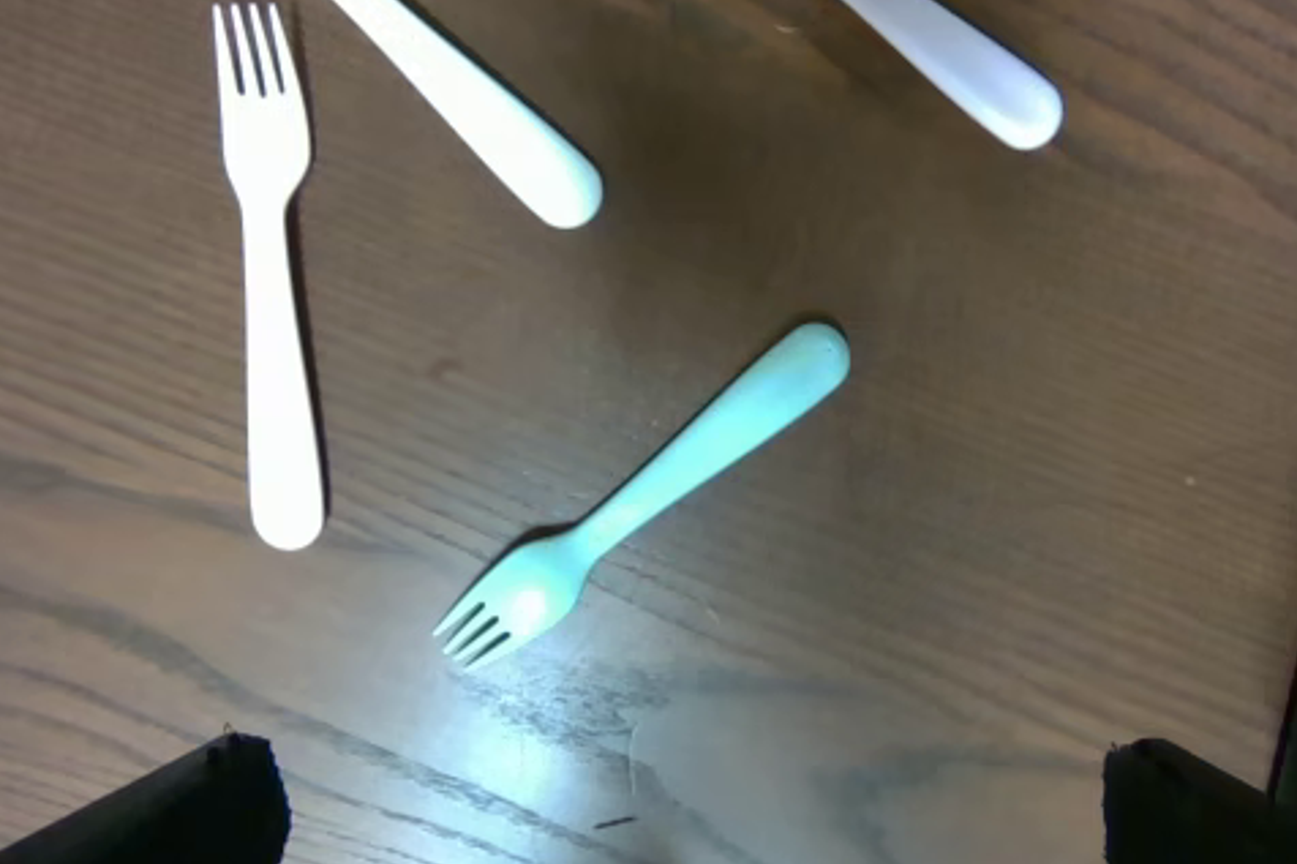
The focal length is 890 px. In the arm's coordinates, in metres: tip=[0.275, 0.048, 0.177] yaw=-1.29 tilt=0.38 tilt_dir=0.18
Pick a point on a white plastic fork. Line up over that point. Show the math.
White plastic fork: at (521, 598)
Going straight down, the gripper lands at: (653, 535)
Error right in the picture ≈ -0.040 m
Error up in the picture ≈ -0.019 m
Picture right, in the arm's axes = (cos(yaw), sin(yaw)) = (cos(-1.29), sin(-1.29)) = (0.277, -0.961)
Picture up, in the arm's axes = (-sin(yaw), cos(yaw)) = (0.961, 0.277)
Move = error right × picture right + error up × picture up = -0.040 × (0.277, -0.961) + (-0.019) × (0.961, 0.277) = (-0.029, 0.033) m
New position = tip + move = (0.275, 0.048) + (-0.029, 0.033) = (0.246, 0.081) m
Length of the move = √((-0.029)² + 0.033²) = 0.044 m
Lined up to begin with (within 0.02 m)? 0.044 ≥ 0.02, so no
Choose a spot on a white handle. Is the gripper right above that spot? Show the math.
White handle: at (508, 134)
Going straight down, the gripper lands at: (653, 535)
Error right in the picture ≈ -0.045 m
Error up in the picture ≈ 0.123 m
Picture right, in the arm's axes = (cos(yaw), sin(yaw)) = (cos(-1.29), sin(-1.29)) = (0.277, -0.961)
Picture up, in the arm's axes = (-sin(yaw), cos(yaw)) = (0.961, 0.277)
Move = error right × picture right + error up × picture up = -0.045 × (0.277, -0.961) + 0.123 × (0.961, 0.277) = (0.106, 0.077) m
New position = tip + move = (0.275, 0.048) + (0.106, 0.077) = (0.381, 0.125) m
Length of the move = √(0.106² + 0.077²) = 0.131 m
Lined up (within 0.02 m)? 0.131 ≥ 0.02, so no
